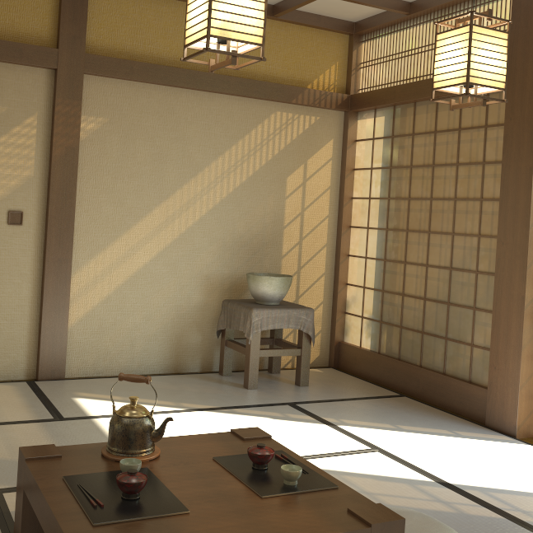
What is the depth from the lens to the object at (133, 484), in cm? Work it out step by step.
Opposite edges: (116, 480), (147, 480)
Real span parallel to the image plane ≈ 9.8 cm
Apparent span = 147 − 116 = 31 px
Focal length ≈ 730 px
Distance = focal length × real span / apparent span = 730 × 9.8 / 31 = 230.8 cm
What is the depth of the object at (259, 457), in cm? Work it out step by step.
Opposite edges: (247, 452), (274, 452)
Real span parallel to the image plane ≈ 10.0 cm
Apparent span = 274 − 247 = 27 px
Distance = focal length × real span / apparent span = 730 × 10.0 / 27 = 270.4 cm
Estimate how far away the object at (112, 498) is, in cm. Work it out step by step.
Opposite edges: (63, 476), (188, 511)
Real span parallel to the image plane ≈ 41.7 cm
Apparent span = √((188 − 63)² + (511 − 476)²) = 130 px
Distance = focal length × real span / apparent span = 730 × 41.7 / 130 = 234.2 cm
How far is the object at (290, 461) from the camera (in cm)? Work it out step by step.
Opposite edges: (277, 452), (307, 473)
Real span parallel to the image plane ≈ 13.6 cm
Apparent span = √((307 − 277)² + (473 − 452)²) = 37 px
Distance = focal length × real span / apparent span = 730 × 13.6 / 37 = 268.3 cm
